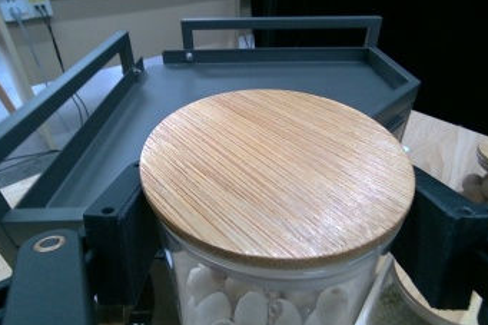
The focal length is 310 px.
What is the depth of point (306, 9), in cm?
140.4
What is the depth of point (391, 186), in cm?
6.6
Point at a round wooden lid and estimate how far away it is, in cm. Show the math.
Location: (276, 173)
Edge pixels: (142, 179), (414, 179)
Size in pixels = 414 - 142 = 272 px
True size ~ 6.0 cm
Distance = focal length * true size / size in pixels = 310 * 6.0 / 272 = 6.8 cm
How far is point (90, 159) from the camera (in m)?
0.230
